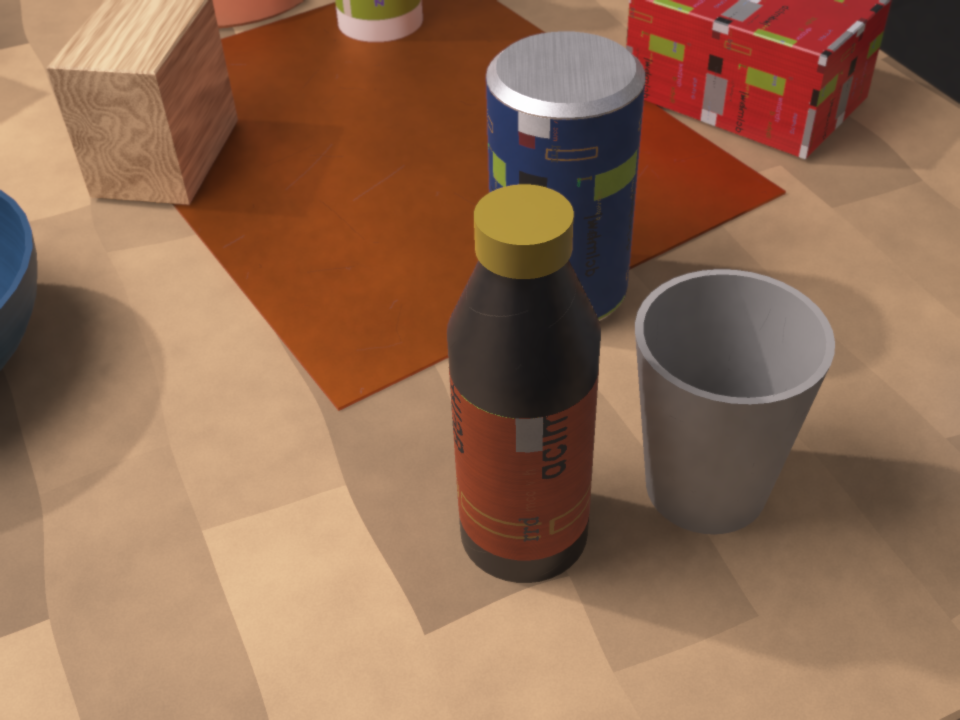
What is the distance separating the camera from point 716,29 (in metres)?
0.602

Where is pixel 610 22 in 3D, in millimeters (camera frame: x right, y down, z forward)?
(87, -225, 737)

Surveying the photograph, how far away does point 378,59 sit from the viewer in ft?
2.318

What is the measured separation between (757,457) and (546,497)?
3.06 inches

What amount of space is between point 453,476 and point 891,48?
1.875 meters

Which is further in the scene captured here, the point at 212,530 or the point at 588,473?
the point at 212,530

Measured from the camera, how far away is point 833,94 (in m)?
0.603

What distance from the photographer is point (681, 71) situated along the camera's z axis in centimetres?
63.2

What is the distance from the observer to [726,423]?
0.379 meters

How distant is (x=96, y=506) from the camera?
17.97 inches

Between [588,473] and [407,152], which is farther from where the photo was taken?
[407,152]

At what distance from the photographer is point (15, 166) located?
636mm

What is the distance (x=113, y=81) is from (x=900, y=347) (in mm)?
402

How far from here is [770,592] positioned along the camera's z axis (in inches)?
16.44

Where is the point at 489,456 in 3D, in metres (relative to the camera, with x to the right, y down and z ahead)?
(0.003, 0.033, 0.376)

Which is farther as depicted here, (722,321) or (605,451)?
(605,451)

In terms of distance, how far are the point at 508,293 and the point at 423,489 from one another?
14.6 centimetres
